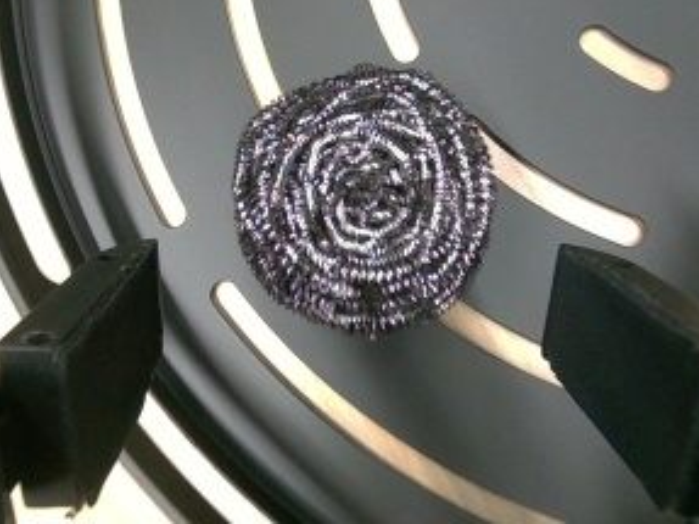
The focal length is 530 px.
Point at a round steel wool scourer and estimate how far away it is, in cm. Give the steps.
Pixel: (364, 188)
Endpoints: (241, 247), (488, 157)
Size in pixels = √((488 − 241)² + (247 − 157)²) = 263 px
True size ≈ 5.6 cm
Depth = focal length × true size ÷ size in pixels = 530 × 5.6 ÷ 263 = 11.3 cm
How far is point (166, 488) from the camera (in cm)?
15.1
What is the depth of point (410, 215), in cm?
10.7
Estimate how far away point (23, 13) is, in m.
0.164
